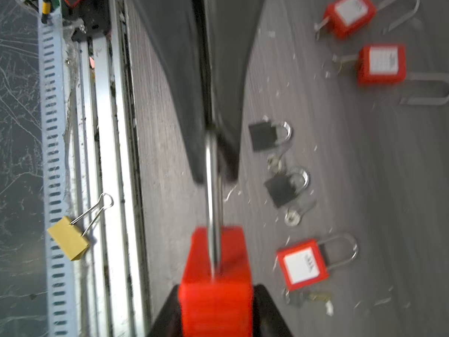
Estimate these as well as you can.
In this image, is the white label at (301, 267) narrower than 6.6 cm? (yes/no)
Yes

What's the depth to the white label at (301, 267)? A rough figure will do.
0.27 m

